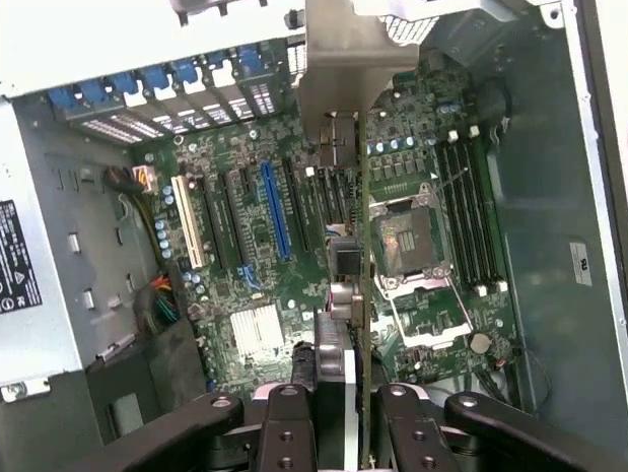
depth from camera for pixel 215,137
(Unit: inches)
14.8 inches.
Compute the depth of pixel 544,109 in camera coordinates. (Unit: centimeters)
27.1 centimeters.
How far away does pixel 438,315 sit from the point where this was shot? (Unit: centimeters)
38.8 centimeters.
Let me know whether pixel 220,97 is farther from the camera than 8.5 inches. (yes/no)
Yes.
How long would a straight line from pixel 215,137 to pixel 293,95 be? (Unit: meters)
0.083 meters.
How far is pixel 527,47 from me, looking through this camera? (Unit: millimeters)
270 millimeters.
